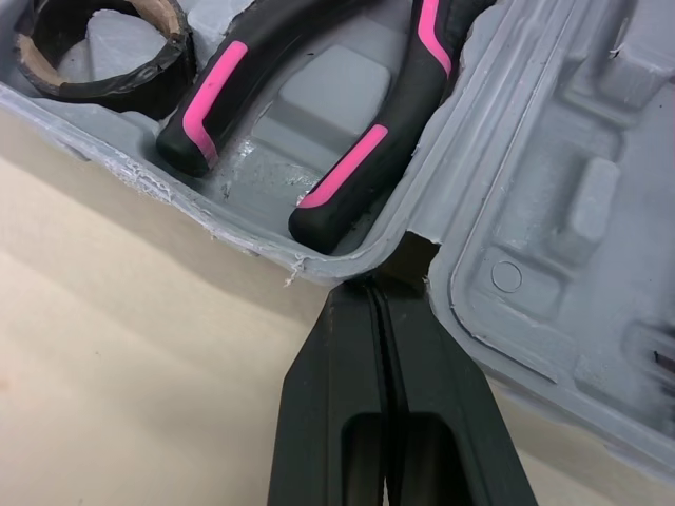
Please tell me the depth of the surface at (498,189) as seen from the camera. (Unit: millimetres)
approximately 94 mm
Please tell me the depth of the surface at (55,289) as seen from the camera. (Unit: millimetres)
approximately 107 mm
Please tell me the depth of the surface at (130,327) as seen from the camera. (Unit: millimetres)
approximately 104 mm
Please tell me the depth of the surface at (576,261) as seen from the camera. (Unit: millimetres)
approximately 100 mm
